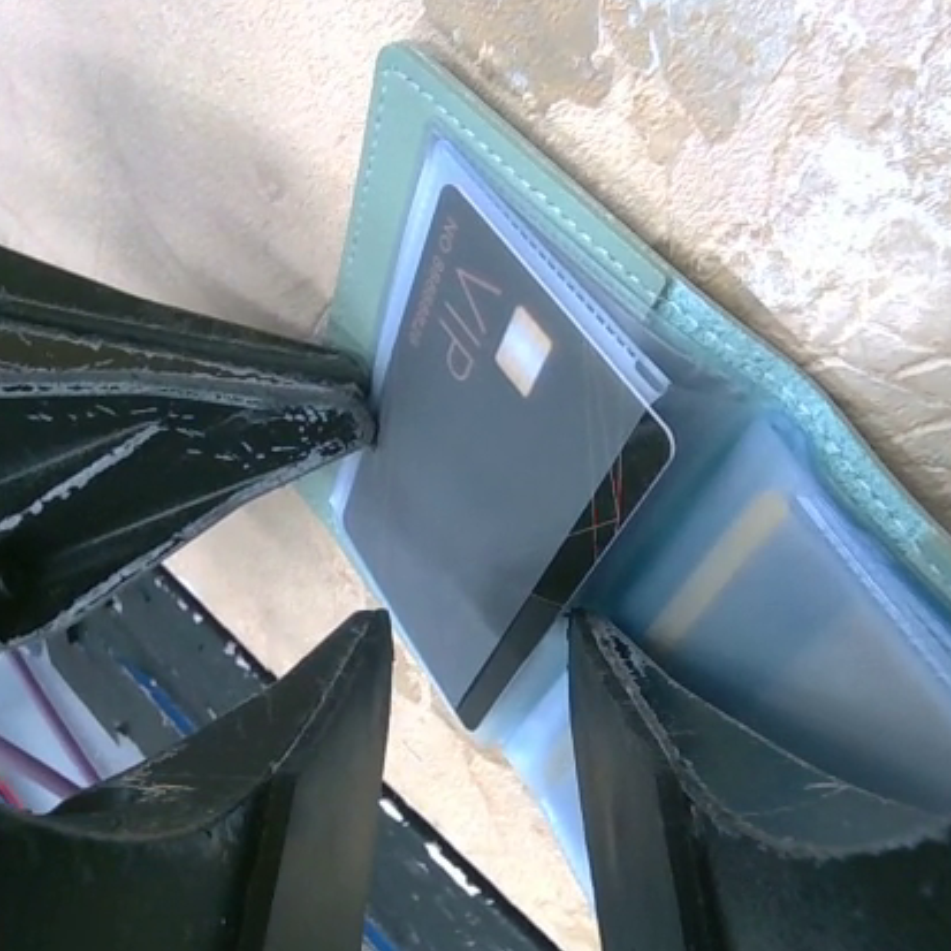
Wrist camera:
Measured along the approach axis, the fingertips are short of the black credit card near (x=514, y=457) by 1.5 centimetres.
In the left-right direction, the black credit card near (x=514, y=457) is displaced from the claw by 0.6 centimetres right.
